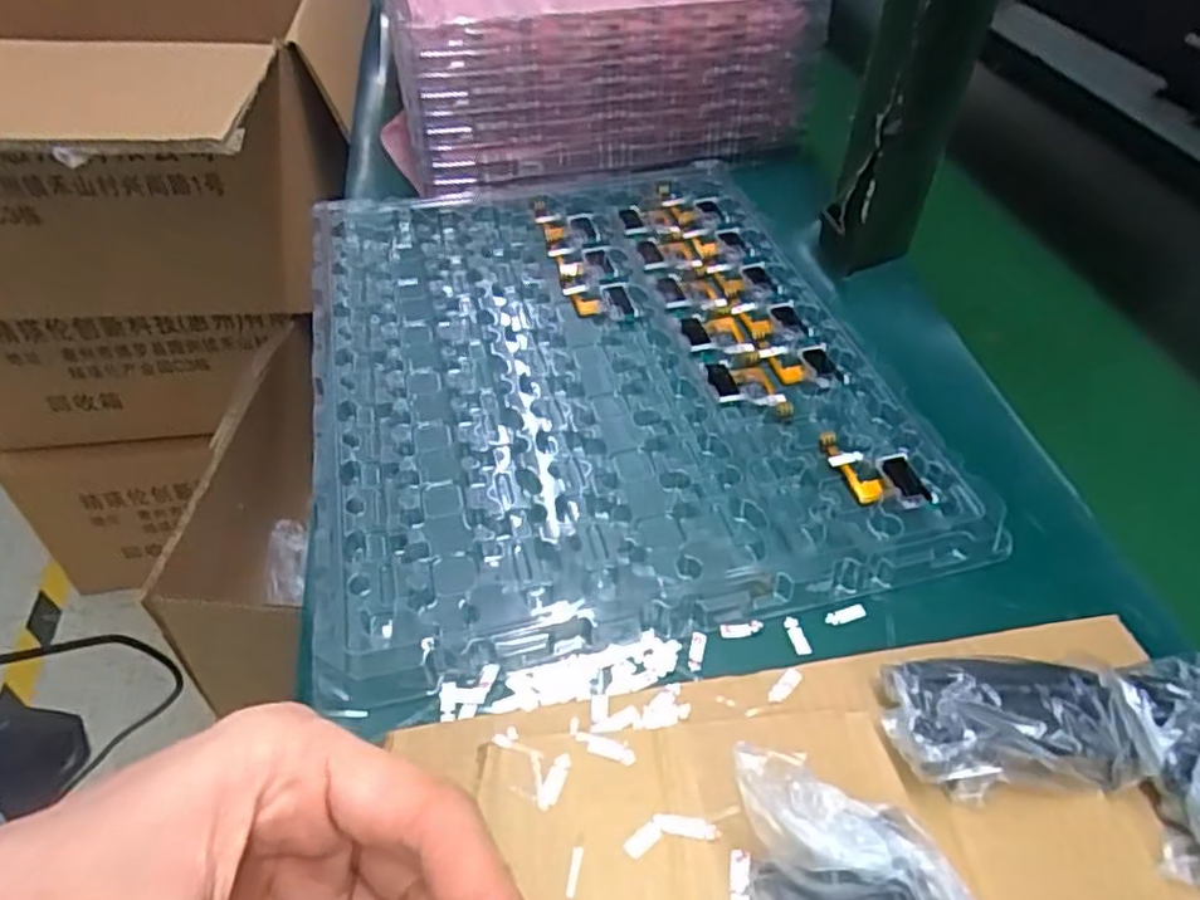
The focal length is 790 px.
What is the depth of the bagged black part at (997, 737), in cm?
27.6
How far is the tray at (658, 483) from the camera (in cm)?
43.8
